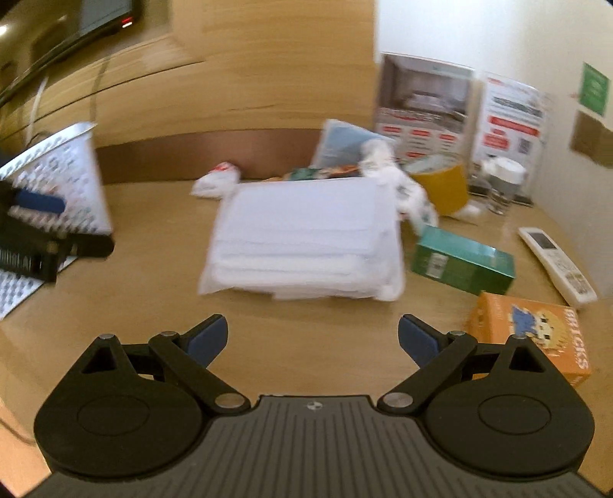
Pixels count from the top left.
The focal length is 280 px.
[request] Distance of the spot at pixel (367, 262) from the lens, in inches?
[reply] approx. 9.7 in
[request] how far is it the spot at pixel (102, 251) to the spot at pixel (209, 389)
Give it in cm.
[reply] approx. 36.7 cm
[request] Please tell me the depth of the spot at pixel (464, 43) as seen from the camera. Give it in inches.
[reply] approx. 12.7 in
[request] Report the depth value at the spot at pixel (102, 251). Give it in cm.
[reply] approx. 31.2 cm
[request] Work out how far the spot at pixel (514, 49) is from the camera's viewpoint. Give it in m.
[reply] approx. 0.304 m
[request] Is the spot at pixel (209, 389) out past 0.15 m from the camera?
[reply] no
